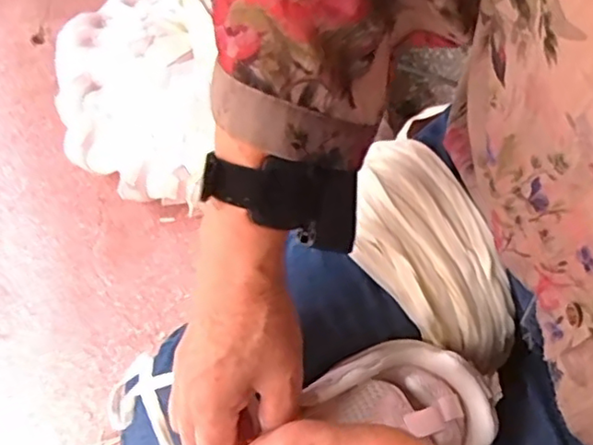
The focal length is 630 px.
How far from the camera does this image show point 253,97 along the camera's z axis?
0.993 ft

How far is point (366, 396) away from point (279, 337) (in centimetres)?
8.2

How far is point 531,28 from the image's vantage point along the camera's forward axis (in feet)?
0.737

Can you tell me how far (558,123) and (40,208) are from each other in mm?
871

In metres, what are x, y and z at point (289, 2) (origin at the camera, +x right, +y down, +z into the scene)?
(-0.002, -0.096, 0.280)

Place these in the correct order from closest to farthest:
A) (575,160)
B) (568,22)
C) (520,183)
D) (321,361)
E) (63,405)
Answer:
(568,22), (575,160), (520,183), (321,361), (63,405)

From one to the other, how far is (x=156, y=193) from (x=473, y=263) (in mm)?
592

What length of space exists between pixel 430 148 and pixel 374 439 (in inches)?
8.84

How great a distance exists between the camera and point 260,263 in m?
0.322

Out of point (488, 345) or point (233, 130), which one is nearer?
point (233, 130)

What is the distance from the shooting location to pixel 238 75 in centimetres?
30.1

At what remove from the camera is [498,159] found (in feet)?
0.927

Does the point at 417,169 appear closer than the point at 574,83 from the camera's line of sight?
No

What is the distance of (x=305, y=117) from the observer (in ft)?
1.011

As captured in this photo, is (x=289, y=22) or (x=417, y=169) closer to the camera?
(x=289, y=22)

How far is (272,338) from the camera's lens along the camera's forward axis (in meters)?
0.329

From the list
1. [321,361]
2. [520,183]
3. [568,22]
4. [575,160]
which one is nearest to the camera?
[568,22]

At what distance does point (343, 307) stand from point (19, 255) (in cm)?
68.2

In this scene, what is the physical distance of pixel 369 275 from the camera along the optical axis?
0.412 metres

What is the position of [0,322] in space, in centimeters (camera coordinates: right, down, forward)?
(-40.0, 13.8, 90.1)

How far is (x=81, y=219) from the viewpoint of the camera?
95.4cm

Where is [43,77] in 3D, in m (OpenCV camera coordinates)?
(-0.389, -0.224, 1.034)

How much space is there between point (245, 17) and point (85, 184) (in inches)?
29.02
